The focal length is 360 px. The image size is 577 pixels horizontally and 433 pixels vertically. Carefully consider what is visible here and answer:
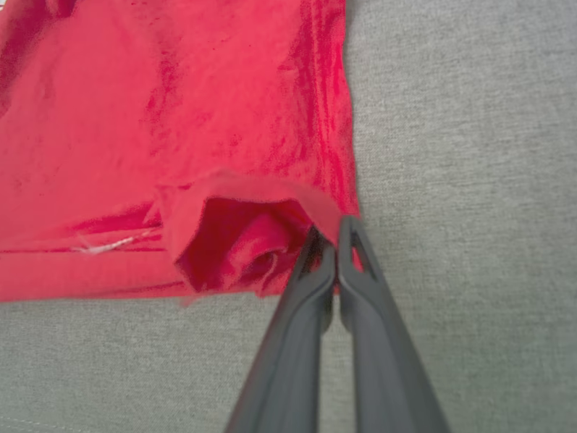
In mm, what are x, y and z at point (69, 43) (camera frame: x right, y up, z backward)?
(-150, 119, -254)

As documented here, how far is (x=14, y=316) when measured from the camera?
218 millimetres

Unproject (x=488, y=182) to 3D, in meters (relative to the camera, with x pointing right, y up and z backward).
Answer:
(0.081, 0.014, -0.135)

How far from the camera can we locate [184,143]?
19.0 centimetres

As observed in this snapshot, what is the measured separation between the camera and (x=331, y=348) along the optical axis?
146 millimetres

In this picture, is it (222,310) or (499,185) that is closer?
(499,185)

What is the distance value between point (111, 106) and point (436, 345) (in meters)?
0.215

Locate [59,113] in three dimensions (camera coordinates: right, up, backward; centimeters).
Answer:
(-14.3, 6.5, -23.7)

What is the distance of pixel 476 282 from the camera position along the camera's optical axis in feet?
0.430

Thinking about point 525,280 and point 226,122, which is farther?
point 226,122

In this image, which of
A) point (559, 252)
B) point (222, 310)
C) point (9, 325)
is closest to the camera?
point (559, 252)

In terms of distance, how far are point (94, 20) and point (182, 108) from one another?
4.52 inches

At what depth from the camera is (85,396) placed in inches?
7.57

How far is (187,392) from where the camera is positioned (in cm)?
17.0

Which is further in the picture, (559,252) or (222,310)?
(222,310)

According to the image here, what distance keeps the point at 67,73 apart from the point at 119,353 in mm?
182

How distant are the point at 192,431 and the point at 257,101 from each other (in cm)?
15.6

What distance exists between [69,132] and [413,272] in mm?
215

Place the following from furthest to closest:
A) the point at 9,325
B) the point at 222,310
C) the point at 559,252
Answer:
the point at 9,325 > the point at 222,310 > the point at 559,252

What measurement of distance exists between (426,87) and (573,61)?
0.200 feet

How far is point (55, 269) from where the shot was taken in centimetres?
20.2

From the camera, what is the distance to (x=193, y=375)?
0.171m

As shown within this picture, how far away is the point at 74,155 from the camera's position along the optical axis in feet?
0.725
